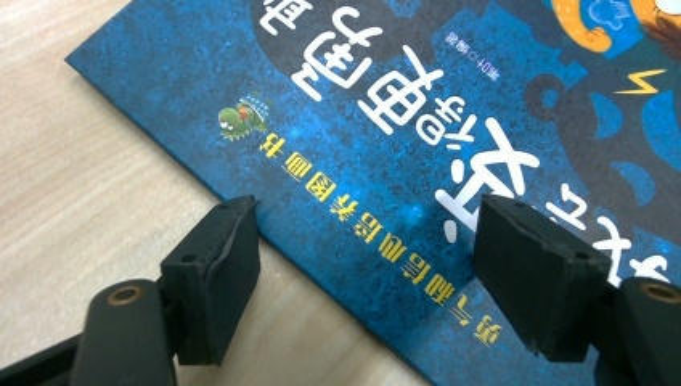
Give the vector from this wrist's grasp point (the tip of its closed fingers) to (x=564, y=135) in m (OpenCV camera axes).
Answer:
(0.065, -0.026, 0.001)

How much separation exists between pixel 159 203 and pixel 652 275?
0.500 ft

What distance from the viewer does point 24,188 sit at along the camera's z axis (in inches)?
3.95

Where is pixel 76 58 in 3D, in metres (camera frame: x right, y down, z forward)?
(-0.087, -0.044, 0.113)

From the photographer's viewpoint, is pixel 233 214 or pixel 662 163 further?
pixel 662 163

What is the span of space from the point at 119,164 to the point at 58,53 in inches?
1.82

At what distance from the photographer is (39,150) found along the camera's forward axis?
0.343 ft

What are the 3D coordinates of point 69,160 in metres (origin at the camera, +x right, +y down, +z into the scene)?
(-0.083, -0.010, 0.106)

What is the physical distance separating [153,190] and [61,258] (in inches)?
1.17

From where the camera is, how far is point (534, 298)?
71mm

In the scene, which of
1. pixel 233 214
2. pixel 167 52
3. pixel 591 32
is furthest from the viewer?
pixel 591 32

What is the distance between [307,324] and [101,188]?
0.07 m

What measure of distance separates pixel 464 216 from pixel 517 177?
0.02m

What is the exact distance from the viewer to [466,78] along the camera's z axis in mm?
115

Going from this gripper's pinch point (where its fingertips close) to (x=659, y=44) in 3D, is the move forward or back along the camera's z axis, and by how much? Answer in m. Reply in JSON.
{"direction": "forward", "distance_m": 0.021}

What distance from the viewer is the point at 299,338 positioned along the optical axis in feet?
0.34

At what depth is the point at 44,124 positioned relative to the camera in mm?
107

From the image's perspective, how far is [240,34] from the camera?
0.11m

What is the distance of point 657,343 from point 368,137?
7.6cm

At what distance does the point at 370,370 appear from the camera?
0.10m

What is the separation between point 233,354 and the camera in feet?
0.32

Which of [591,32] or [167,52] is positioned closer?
[167,52]

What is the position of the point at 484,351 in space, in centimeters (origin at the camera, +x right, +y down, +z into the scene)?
(3.9, 4.3, 9.4)

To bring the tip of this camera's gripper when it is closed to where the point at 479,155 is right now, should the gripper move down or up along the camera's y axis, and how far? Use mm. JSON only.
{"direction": "up", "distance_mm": 19}

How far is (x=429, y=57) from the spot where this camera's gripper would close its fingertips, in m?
0.06

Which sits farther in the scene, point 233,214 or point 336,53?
point 336,53

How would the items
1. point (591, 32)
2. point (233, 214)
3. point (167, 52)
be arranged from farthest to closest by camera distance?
1. point (591, 32)
2. point (167, 52)
3. point (233, 214)
